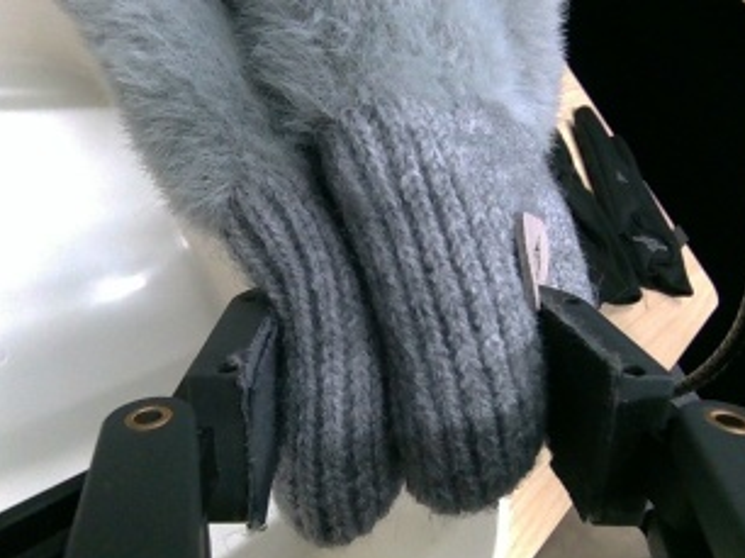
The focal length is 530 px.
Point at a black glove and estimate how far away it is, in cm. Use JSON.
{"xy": [648, 240], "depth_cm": 50.0}
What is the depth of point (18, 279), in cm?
19.9
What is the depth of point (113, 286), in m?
0.22
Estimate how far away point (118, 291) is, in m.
0.22
